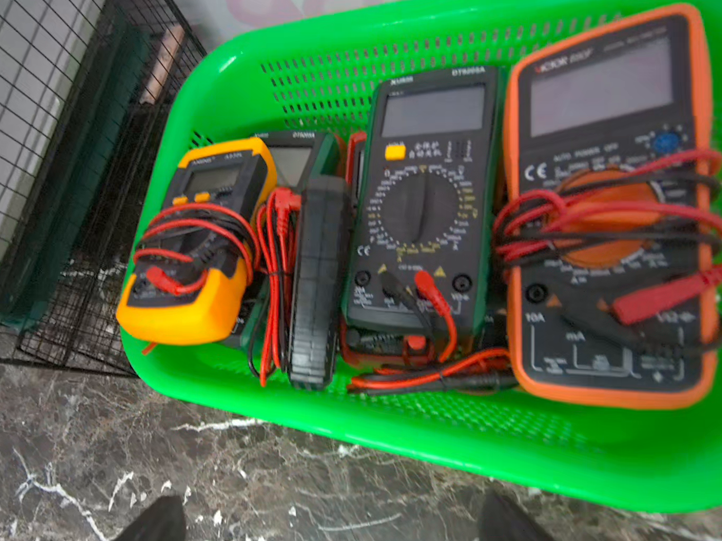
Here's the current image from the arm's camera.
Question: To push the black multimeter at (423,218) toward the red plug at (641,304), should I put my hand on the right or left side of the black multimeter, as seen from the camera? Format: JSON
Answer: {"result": "left"}

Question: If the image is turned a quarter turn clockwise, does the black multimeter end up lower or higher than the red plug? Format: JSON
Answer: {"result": "higher"}

